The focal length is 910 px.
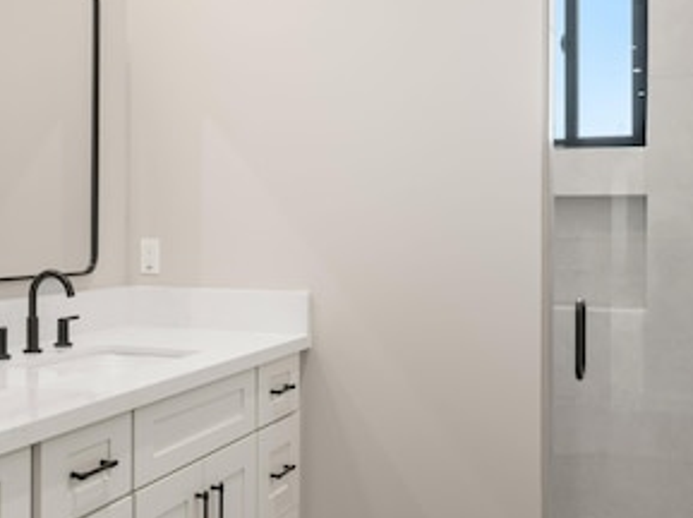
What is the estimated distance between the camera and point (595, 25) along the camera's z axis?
2.58 metres

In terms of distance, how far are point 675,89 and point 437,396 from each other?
3.73 feet

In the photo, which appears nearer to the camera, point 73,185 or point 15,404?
point 15,404

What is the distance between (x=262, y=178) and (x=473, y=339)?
74 centimetres

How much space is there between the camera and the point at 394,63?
2.46 metres

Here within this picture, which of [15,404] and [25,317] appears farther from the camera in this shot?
[25,317]

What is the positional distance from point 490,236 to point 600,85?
60cm

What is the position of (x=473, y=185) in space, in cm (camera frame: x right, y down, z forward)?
(33, -19, 241)

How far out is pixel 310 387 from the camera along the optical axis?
257 centimetres

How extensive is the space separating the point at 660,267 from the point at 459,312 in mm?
708

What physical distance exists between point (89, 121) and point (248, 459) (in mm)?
1063

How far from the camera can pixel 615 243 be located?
2.72 meters

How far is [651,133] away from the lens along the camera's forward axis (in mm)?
2711

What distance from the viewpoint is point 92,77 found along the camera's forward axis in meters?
2.56

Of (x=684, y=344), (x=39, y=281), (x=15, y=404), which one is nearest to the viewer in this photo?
(x=15, y=404)

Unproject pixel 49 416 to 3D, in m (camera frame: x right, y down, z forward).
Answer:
(-0.49, 0.26, 1.47)

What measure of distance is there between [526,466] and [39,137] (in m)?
1.54

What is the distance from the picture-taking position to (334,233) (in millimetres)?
2530

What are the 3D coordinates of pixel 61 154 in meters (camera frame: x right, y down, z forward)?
(-0.79, -0.29, 2.45)

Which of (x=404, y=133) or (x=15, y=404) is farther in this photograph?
(x=404, y=133)

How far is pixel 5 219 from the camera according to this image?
2.27 m

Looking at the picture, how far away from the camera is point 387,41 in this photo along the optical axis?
246 centimetres

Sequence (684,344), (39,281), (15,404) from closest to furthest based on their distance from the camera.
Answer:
1. (15,404)
2. (39,281)
3. (684,344)
